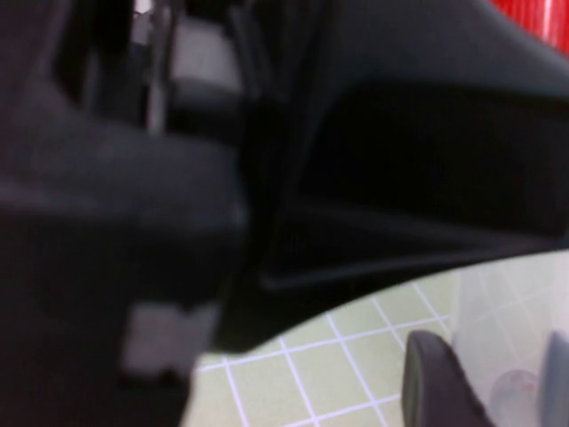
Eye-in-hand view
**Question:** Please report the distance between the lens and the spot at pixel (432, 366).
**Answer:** 9.5 cm.

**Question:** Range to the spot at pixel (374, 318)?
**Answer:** 38.3 cm.

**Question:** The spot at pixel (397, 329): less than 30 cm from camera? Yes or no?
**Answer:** No.

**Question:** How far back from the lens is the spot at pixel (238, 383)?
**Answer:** 32.7 cm.

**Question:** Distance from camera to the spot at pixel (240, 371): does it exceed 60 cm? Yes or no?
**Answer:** No.

